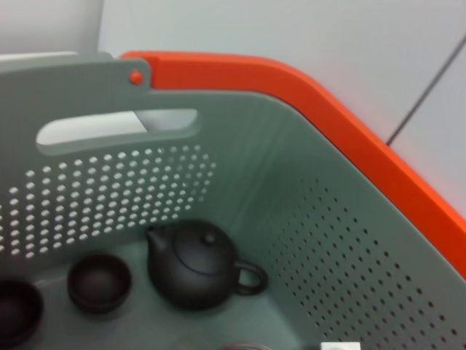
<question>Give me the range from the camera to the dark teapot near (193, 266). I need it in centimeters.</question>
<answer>35.0 cm.</answer>
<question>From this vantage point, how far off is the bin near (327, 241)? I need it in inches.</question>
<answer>13.4 in.</answer>
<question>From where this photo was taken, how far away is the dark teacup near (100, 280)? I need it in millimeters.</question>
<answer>356 mm.</answer>
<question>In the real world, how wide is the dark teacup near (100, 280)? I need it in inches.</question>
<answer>1.8 in.</answer>
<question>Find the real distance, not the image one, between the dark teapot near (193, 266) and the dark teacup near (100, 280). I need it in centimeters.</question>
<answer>7.6 cm.</answer>
